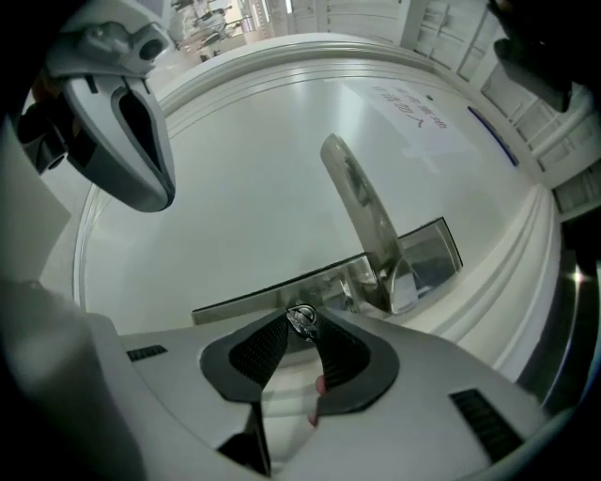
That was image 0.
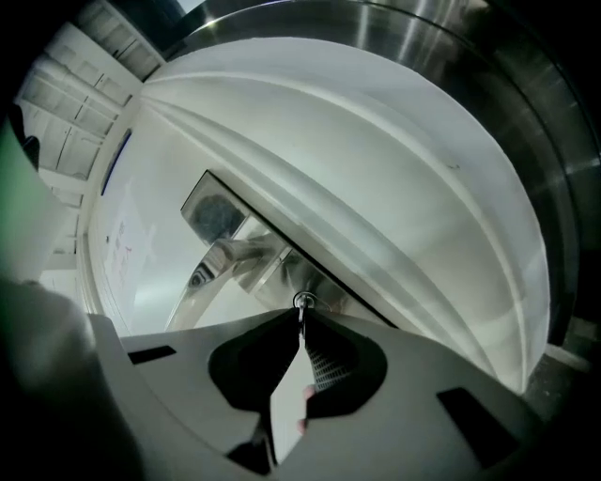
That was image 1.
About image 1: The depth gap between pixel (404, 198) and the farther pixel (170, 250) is 7.6 centimeters.
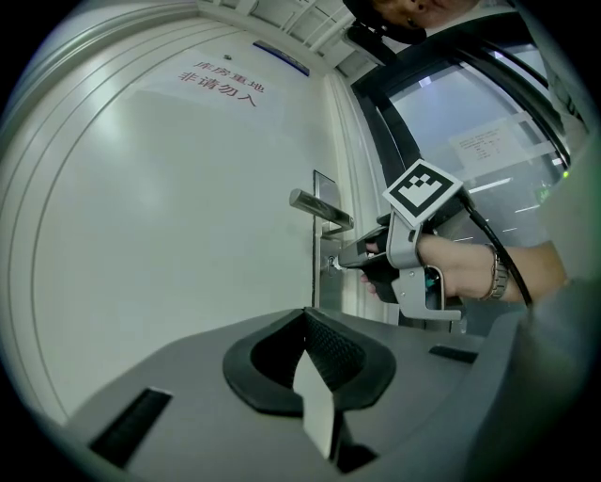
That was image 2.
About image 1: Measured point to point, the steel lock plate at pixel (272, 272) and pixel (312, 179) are 8.7 centimeters apart.
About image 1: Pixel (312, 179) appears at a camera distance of 10.2 centimeters.
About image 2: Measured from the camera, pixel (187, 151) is 14.5 centimeters away.
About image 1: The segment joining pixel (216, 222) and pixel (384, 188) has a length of 16.2 centimeters.
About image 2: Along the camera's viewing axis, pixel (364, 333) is 6.6 centimeters out.
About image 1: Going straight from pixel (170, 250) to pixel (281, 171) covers 19.3 centimeters.
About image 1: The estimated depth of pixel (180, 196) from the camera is 16.1 centimeters.
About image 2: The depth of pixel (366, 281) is 19.9 centimeters.
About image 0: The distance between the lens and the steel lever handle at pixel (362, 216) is 8.6 centimeters.
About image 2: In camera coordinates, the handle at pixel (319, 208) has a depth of 18.5 centimeters.
